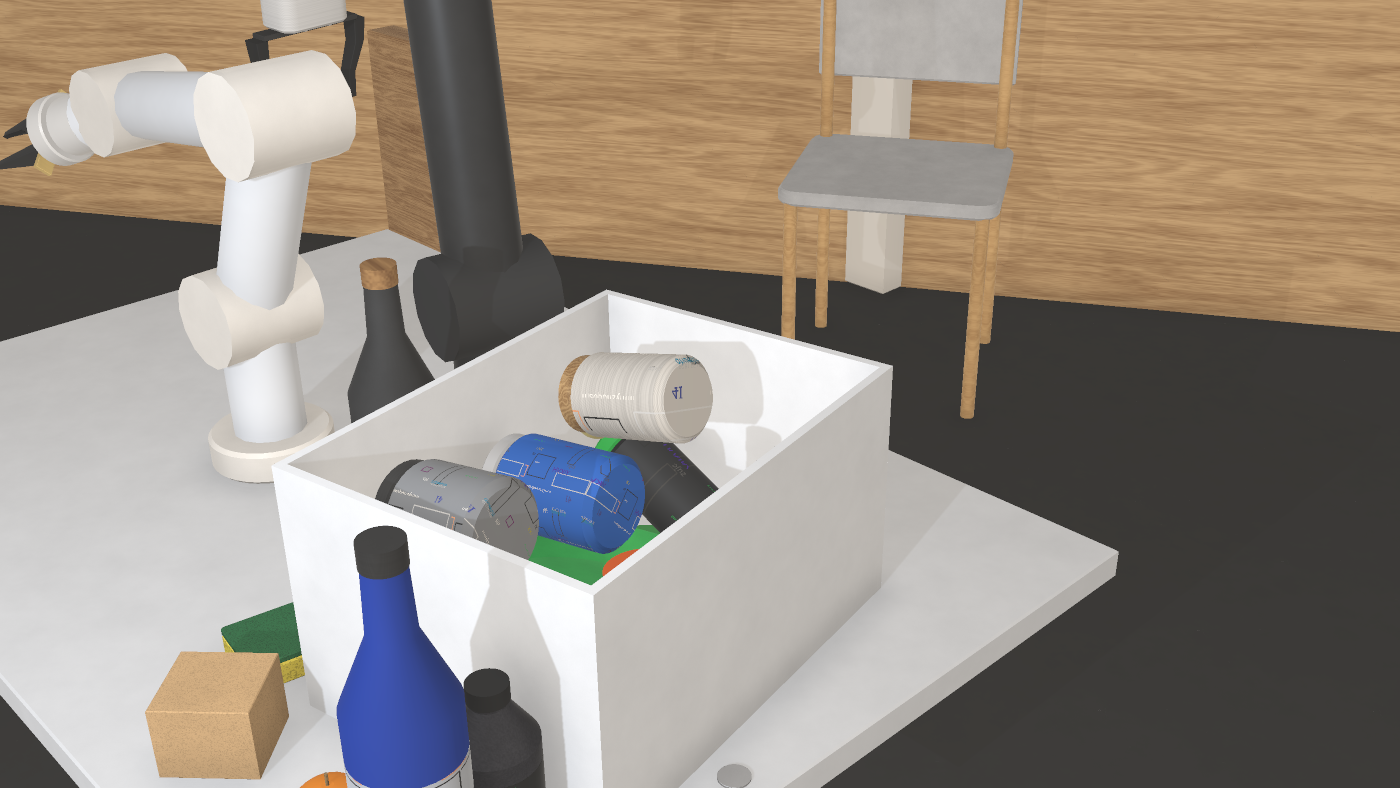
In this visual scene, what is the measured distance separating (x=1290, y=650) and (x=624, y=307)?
146.7 cm

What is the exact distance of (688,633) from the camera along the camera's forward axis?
103.7 centimetres

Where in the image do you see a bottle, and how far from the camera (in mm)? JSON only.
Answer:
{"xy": [399, 684], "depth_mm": 847}

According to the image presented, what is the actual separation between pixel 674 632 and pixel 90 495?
29.53 inches

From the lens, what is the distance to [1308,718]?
7.097 ft

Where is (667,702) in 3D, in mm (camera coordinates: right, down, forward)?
(-23, 218, 1036)

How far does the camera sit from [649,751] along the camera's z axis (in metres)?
1.032

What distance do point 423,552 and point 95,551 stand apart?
1.748ft

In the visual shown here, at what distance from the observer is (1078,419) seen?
3015 millimetres

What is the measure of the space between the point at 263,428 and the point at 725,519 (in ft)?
2.116

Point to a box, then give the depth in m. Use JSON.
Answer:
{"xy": [218, 715], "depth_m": 1.069}

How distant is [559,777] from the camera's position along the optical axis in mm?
1016

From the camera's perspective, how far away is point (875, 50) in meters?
3.135

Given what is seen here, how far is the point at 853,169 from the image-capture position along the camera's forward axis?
9.933 ft

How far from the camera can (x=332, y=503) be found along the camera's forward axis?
104.8cm

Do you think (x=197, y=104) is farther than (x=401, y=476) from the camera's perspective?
Yes

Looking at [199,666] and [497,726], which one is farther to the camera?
[199,666]

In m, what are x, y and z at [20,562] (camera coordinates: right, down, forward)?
(-0.632, 0.157, 1.364)

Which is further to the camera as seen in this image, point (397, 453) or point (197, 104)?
point (197, 104)
